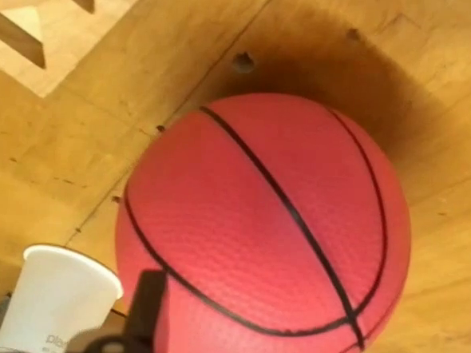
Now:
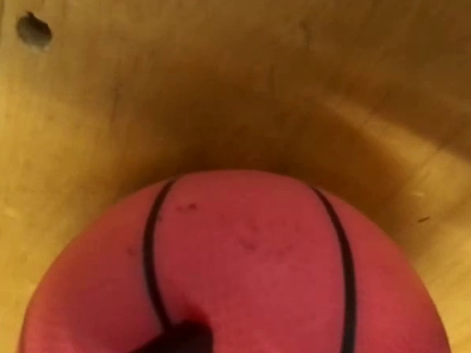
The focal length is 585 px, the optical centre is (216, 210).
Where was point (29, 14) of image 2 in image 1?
[245, 53]
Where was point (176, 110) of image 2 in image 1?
hidden
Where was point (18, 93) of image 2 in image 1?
[216, 88]
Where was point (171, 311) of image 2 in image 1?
moved
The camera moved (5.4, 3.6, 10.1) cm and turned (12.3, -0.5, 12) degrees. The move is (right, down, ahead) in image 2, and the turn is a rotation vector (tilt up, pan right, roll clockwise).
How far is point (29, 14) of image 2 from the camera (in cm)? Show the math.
Match in image 1: (245, 53)
Lens distortion: small
With the camera's turn undone = (245, 53) rotated by (-12.3, 0.5, -12) degrees = (230, 178)
Shift in x = 230 − 29 = 201 px
Pixels from centre = 230 − 216 = 14 px
Depth = (focal length × move right − pixels from centre × move ahead) ÷ shift = (585 × 5.4 − 14 × 10.1) ÷ 201 = (3159 − 141.4) ÷ 201 = 3017.6 ÷ 201 = 15.0 cm
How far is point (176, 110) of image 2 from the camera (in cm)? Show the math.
Match in image 1: hidden, so can't triangulate
Depth ≈ 16.5 cm
